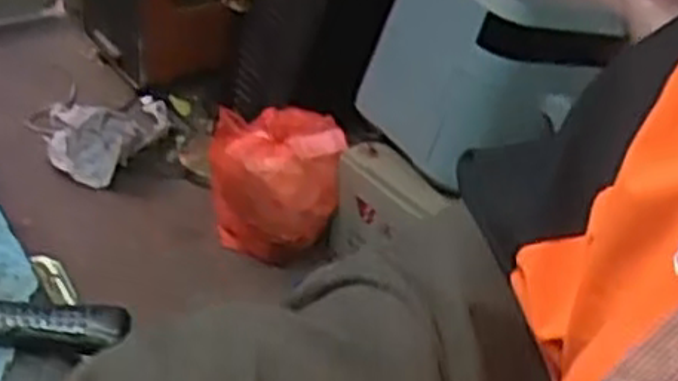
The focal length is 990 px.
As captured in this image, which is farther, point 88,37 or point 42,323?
point 88,37

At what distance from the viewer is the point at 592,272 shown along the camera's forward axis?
275 millimetres

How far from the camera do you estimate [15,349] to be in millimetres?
409

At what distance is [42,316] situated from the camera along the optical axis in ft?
1.352

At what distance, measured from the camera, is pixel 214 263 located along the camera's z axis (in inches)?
70.23

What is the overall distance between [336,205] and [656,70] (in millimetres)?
1472

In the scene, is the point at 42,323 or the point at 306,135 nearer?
the point at 42,323

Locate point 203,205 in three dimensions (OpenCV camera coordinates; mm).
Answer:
(-258, 28, 1886)

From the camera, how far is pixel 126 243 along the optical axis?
5.613 feet

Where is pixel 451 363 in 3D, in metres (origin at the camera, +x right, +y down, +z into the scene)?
(0.033, 0.050, 0.292)

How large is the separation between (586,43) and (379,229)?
44.1 cm

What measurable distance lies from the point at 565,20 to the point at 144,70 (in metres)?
1.019

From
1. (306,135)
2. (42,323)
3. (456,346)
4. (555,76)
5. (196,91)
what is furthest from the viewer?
(196,91)

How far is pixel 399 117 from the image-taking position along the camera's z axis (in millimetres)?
1587

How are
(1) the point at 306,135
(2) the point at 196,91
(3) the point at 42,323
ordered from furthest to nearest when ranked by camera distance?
1. (2) the point at 196,91
2. (1) the point at 306,135
3. (3) the point at 42,323

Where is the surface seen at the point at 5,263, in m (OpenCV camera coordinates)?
(-0.156, 0.034, 0.456)

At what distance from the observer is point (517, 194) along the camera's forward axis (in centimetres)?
33.8

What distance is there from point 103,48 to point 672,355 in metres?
2.241

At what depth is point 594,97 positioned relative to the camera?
1.051 feet

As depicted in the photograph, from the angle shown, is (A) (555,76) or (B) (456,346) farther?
(A) (555,76)

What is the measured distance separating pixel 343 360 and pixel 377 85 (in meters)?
1.310

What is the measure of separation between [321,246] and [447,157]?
31.6 cm

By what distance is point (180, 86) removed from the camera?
2272 mm
